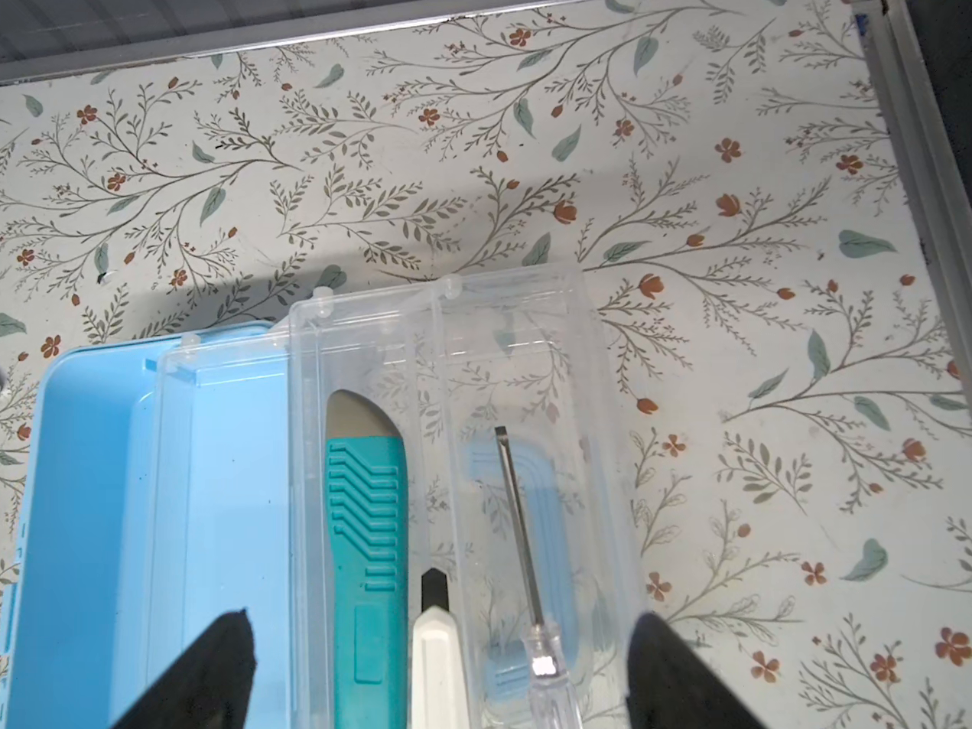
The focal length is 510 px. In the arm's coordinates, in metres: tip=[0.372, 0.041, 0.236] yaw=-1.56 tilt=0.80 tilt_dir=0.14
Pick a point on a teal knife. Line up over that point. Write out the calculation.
Teal knife: at (366, 489)
Spot straight below the gripper: (485, 567)
Offset right in the picture ≈ -0.040 m
Offset up in the picture ≈ 0.033 m
Picture right, in the arm's axes = (cos(yaw), sin(yaw)) = (cos(-1.56), sin(-1.56)) = (0.011, -1.000)
Picture up, in the arm's axes = (-sin(yaw), cos(yaw)) = (1.000, 0.011)
Move = offset right · picture right + offset up · picture up = -0.040 · (0.011, -1.000) + 0.033 · (1.000, 0.011) = (0.033, 0.040) m
Target = tip + move = (0.372, 0.041) + (0.033, 0.040) = (0.405, 0.081) m
Length of the move = √(0.033² + 0.040²) = 0.052 m
Lined up before the move (within 0.02 m)? 0.052 ≥ 0.02, so no
